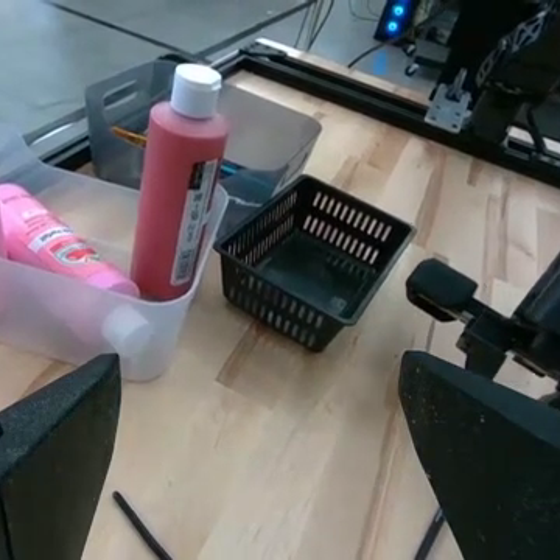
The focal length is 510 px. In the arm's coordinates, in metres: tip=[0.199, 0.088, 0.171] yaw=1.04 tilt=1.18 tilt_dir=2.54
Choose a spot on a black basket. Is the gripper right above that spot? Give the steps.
Black basket: at (310, 254)
Spot straight below the gripper: below the image
Error right in the image ~ 0.104 m
Error up in the image ~ 0.279 m
Image right, in the arm's axes = (cos(yaw), sin(yaw)) = (cos(1.04), sin(1.04)) = (0.506, 0.862)
Image up, in the arm's axes = (-sin(yaw), cos(yaw)) = (-0.862, 0.506)
Move = error right * image right + error up * image up = 0.104 * (0.506, 0.862) + 0.279 * (-0.862, 0.506) = (-0.188, 0.231) m
Goal = tip + move = (0.199, 0.088) + (-0.188, 0.231) = (0.011, 0.319) m
Distance to move = sqrt((-0.188)**2 + 0.231**2) = 0.298 m
Lined up (within 0.02 m)? 0.298 >= 0.02, so no
